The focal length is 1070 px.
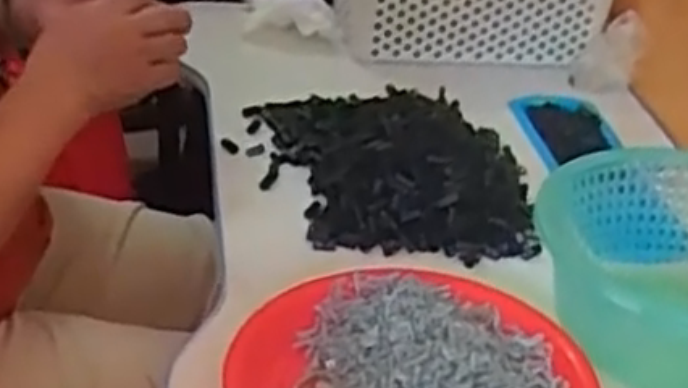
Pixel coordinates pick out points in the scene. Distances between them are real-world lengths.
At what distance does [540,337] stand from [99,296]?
1.566 ft

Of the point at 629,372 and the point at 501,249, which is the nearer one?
the point at 629,372

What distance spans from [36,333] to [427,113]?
0.400 m

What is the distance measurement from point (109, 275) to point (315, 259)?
1.008ft

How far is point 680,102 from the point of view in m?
1.037

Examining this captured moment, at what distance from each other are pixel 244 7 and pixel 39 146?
531 mm

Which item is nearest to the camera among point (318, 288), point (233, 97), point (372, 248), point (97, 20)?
point (318, 288)

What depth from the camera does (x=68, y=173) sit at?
1346mm

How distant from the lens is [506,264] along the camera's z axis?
2.735ft

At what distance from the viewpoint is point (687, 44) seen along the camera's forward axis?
3.332 ft

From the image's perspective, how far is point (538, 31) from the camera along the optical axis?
3.657ft

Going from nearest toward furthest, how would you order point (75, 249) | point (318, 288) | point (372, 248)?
1. point (318, 288)
2. point (372, 248)
3. point (75, 249)

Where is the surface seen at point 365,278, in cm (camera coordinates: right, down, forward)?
(1.6, 6.0, 75.6)

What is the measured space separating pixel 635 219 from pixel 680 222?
1.57 inches

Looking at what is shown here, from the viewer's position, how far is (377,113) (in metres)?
0.990

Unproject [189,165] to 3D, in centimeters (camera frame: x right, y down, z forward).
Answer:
(-26.4, -4.7, 186.9)

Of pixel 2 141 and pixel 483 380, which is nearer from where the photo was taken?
pixel 483 380

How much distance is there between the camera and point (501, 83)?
1168 mm

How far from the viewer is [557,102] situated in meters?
1.078

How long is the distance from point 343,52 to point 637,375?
58.3cm

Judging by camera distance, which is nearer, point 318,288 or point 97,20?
point 318,288

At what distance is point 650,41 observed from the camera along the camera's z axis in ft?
3.496

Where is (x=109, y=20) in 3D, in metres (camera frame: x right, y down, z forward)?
(-0.196, -0.145, 0.924)
